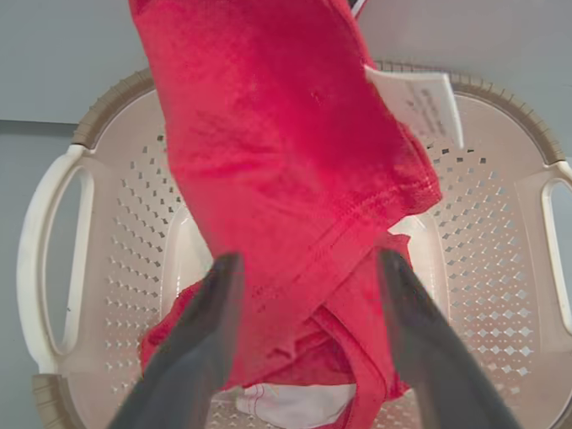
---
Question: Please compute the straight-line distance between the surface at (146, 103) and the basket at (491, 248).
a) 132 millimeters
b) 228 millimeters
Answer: b

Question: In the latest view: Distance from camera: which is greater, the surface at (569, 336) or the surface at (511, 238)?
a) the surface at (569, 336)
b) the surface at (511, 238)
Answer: b

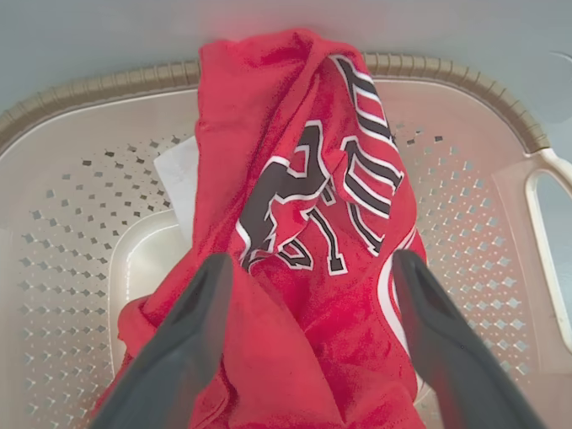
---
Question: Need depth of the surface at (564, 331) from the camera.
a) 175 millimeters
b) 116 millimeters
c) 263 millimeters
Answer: a

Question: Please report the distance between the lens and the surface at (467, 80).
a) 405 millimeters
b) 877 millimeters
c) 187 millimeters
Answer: c

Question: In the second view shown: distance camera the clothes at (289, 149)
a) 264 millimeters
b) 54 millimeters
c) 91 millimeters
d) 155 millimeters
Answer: d

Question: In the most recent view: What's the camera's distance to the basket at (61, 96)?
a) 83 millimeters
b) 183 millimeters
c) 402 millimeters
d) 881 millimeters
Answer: b

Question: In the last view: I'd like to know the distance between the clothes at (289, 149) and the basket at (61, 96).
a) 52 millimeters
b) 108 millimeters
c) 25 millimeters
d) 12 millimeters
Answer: b

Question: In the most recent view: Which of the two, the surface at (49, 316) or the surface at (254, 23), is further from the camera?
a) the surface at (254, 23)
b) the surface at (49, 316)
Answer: b

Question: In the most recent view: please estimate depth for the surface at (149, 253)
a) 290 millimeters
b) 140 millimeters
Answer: a

